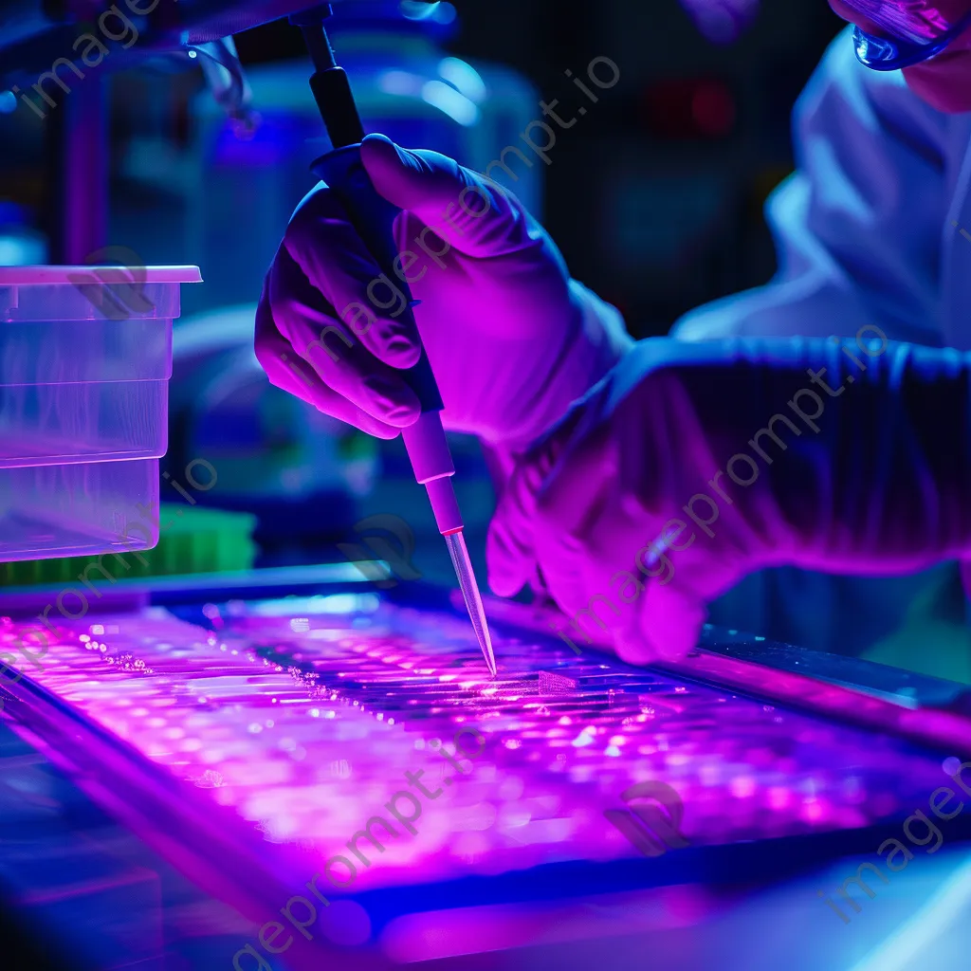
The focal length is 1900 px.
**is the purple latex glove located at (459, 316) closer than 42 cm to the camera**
No.

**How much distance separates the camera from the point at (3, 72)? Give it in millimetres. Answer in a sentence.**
The estimated depth of the point at (3, 72) from the camera is 746 mm.

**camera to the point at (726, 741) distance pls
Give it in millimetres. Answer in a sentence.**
The point at (726, 741) appears at a camera distance of 543 mm.

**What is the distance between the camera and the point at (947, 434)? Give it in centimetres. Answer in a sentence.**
Relative to the camera, the point at (947, 434) sits at a depth of 57.1 cm.

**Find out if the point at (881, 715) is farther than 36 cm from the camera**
Yes.

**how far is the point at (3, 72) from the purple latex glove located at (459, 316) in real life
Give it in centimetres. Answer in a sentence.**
Measured in 3D, the distance from the purple latex glove located at (459, 316) to the point at (3, 72) is 20.9 cm.

